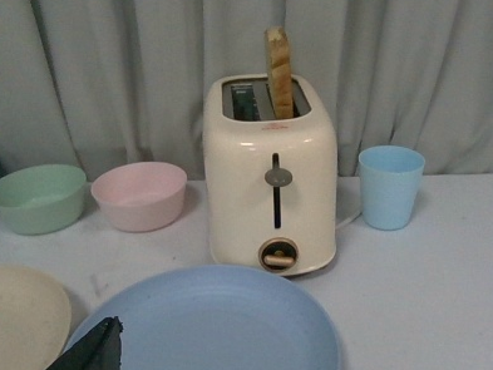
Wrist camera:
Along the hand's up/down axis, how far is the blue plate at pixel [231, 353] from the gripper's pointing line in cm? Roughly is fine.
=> Down by 27 centimetres.
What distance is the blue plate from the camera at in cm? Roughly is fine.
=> Around 45 centimetres.
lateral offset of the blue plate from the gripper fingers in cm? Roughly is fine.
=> Left by 4 centimetres.
